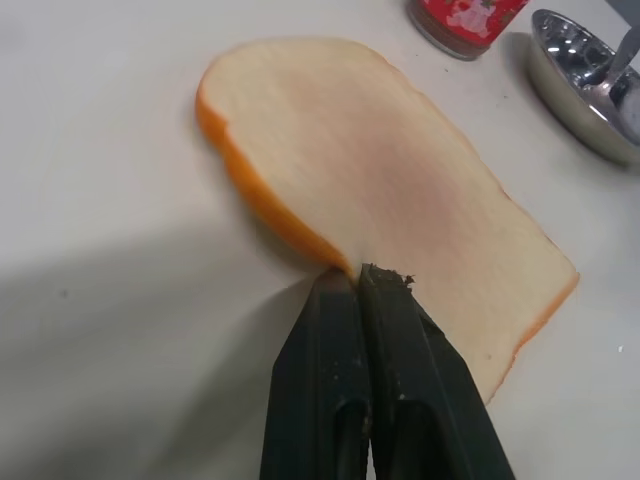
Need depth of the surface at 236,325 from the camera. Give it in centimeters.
Around 10 centimeters.

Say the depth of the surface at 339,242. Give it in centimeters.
Roughly 10 centimeters from the viewpoint.

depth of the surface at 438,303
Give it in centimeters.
11 centimeters or so.

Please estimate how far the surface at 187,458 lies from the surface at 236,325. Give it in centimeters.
Straight line: 3 centimeters.

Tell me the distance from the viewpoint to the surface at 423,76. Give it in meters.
0.20 meters from the camera.

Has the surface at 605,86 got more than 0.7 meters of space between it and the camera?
no

